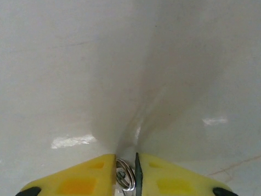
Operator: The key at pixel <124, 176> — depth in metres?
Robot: Approximately 0.102 metres
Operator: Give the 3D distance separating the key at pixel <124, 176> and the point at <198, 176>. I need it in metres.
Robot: Approximately 0.040 metres
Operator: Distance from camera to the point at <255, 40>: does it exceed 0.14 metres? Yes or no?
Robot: No
